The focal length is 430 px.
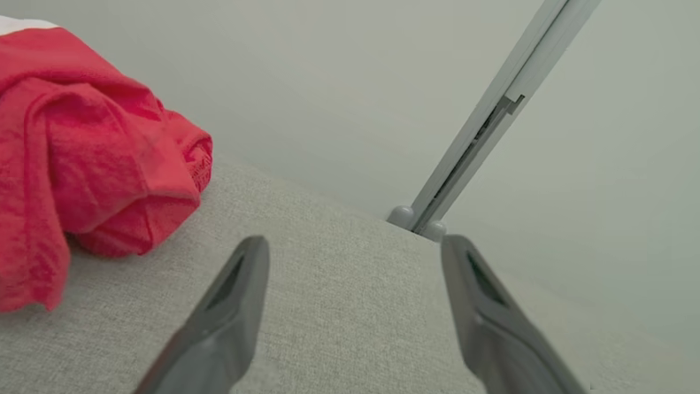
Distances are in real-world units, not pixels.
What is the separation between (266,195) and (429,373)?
200 millimetres

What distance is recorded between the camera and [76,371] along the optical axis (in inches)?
7.31

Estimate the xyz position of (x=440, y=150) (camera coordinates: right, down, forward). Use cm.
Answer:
(15.7, -8.0, 75.2)

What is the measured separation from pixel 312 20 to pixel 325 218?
0.383 meters

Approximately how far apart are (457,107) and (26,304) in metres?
0.646

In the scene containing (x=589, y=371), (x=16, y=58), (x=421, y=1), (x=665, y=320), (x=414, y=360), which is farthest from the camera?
(x=665, y=320)

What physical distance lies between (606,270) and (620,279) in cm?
4.5

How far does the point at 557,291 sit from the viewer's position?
89.8 centimetres

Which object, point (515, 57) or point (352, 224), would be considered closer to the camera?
point (352, 224)

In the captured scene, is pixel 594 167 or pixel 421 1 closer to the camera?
pixel 421 1

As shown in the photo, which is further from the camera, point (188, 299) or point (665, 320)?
point (665, 320)

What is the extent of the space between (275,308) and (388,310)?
8.8cm

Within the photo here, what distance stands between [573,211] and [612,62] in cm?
27.2

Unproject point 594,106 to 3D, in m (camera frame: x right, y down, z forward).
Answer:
(0.401, -0.149, 0.701)

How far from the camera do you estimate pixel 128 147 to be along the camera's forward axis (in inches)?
7.39

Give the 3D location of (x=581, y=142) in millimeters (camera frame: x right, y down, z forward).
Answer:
(399, -93, 733)

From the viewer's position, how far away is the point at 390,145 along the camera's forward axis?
74.9 centimetres

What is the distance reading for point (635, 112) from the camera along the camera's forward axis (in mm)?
703

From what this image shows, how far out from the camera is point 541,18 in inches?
25.35

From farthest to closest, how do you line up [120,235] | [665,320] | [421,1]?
[665,320] → [421,1] → [120,235]

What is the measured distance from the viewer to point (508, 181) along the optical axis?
0.775 m

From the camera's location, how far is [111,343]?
0.202 metres

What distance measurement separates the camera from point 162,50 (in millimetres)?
680
